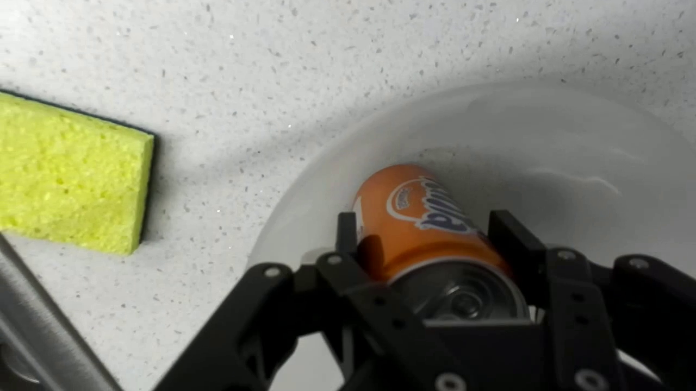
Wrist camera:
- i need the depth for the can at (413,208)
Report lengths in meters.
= 0.153
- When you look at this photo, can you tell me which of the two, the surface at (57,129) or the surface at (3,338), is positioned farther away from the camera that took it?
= surface at (3,338)
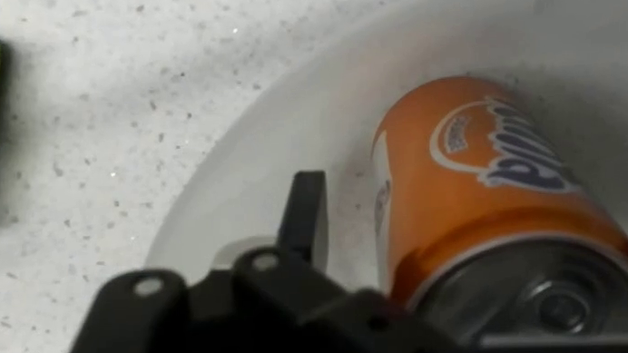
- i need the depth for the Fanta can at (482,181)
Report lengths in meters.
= 0.144
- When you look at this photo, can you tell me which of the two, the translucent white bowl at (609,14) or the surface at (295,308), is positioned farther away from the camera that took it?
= translucent white bowl at (609,14)
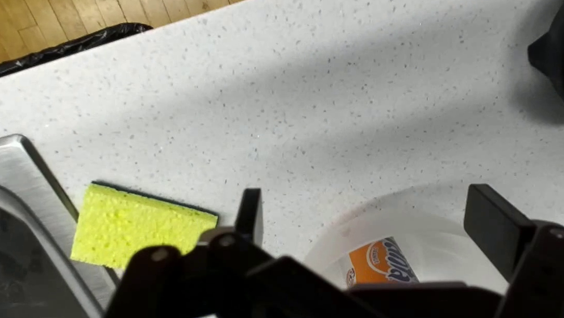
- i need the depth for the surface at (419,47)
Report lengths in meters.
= 0.303
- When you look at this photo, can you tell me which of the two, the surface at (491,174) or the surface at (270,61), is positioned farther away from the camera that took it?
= surface at (491,174)
